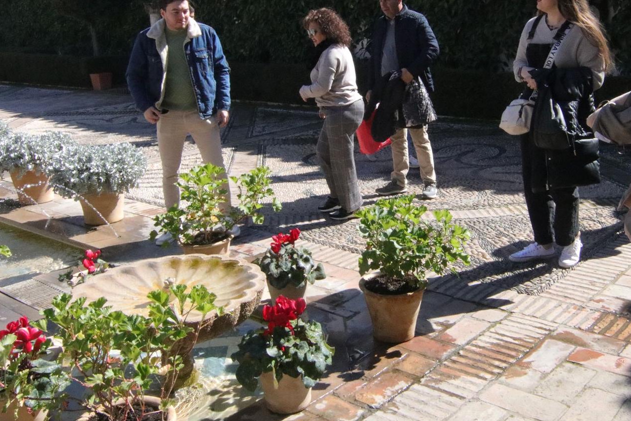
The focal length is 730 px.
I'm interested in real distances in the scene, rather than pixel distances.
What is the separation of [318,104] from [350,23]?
5900 mm

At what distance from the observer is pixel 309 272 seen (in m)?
3.67

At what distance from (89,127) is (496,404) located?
926 centimetres

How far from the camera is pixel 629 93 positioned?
6.94 ft

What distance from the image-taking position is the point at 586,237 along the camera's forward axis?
4.76 metres

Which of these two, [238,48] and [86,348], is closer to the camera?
[86,348]

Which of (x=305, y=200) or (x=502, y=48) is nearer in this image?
(x=305, y=200)

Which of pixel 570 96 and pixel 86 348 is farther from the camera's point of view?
pixel 570 96

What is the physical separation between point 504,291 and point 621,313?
626 millimetres

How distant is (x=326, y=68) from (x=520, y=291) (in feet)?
6.60

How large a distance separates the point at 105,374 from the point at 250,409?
80 cm

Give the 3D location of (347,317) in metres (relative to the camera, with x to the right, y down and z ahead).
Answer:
(0.17, 0.55, 3.78)

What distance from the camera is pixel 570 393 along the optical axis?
115 inches

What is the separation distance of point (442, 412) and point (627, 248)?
7.54 ft

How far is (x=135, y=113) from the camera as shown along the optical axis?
1237cm

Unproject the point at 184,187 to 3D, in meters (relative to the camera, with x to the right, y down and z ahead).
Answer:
(-0.75, -0.13, 4.23)

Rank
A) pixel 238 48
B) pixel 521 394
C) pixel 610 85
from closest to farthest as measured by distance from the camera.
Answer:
1. pixel 521 394
2. pixel 610 85
3. pixel 238 48

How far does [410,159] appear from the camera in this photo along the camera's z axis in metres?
7.22

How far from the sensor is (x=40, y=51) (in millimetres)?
19474

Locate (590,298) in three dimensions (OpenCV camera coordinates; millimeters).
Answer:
(1464, 469, 3806)

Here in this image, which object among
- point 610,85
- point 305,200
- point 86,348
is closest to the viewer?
point 86,348

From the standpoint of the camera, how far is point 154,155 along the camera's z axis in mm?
8501

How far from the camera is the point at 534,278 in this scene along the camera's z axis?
4102mm
